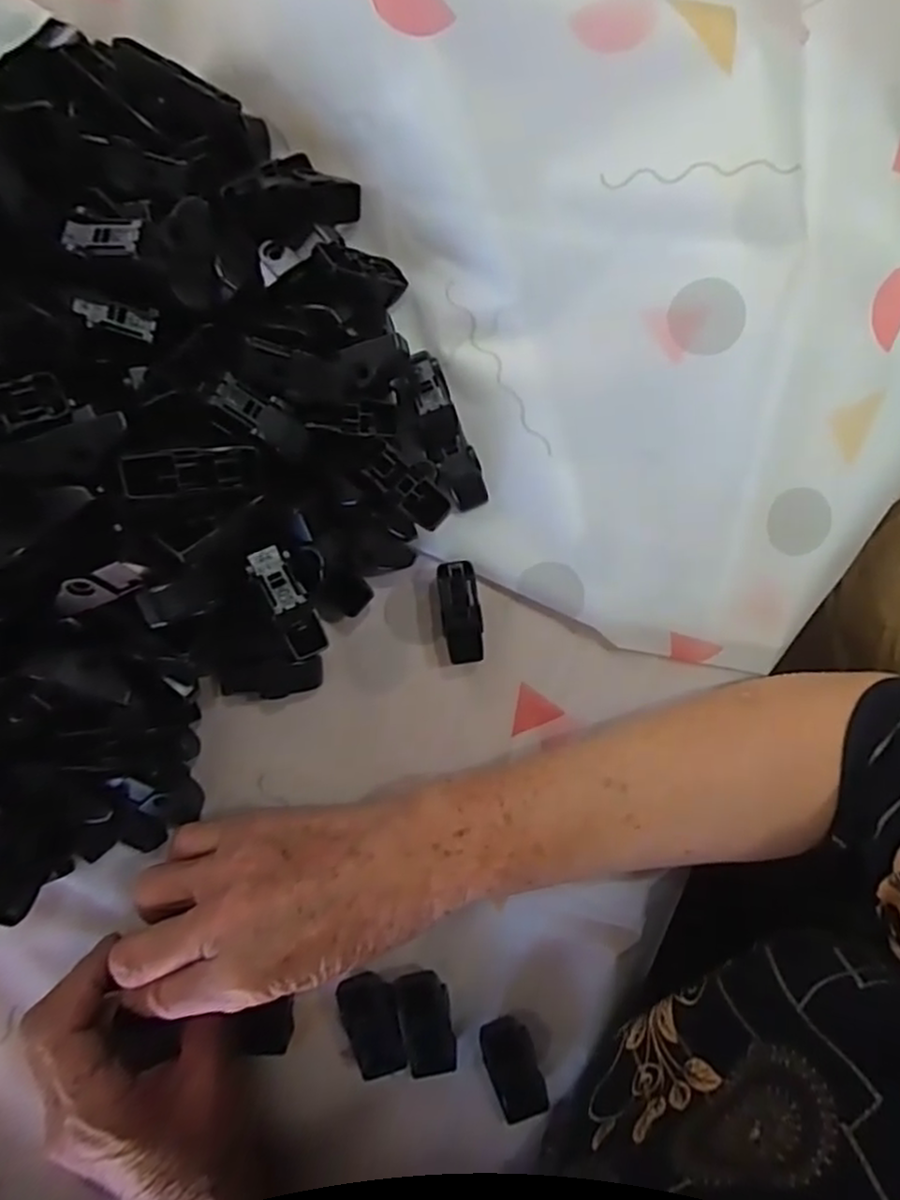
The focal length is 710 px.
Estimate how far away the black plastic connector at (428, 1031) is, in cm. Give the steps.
Opposite edges: (417, 970), (436, 1075)
Real size: about 5.2 cm
Size in the image = sqrt((436 - 417)^2 + (1075 - 970)^2) = 107 px
Distance from the camera = focal length * real size / size in the image = 710 * 5.2 / 107 = 34.5 cm
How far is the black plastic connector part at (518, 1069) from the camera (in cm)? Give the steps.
Opposite edges: (495, 1018), (532, 1117)
Real size: about 5.2 cm
Size in the image = sqrt((532 - 495)^2 + (1117 - 1018)^2) = 106 px
Distance from the camera = focal length * real size / size in the image = 710 * 5.2 / 106 = 34.8 cm
